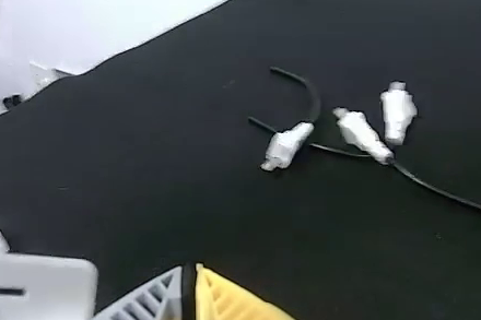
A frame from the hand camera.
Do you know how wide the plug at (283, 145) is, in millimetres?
about 19 millimetres
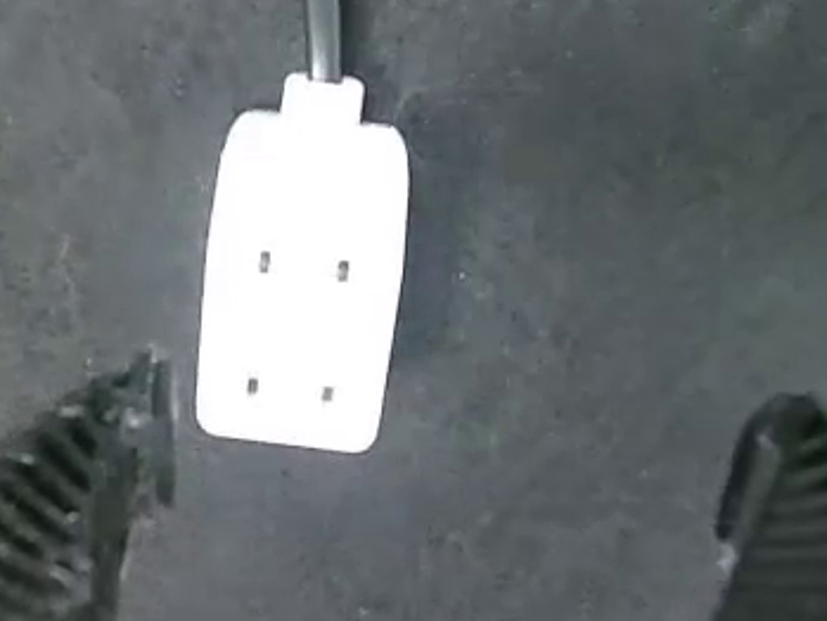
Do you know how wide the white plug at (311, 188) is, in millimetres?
about 30 millimetres
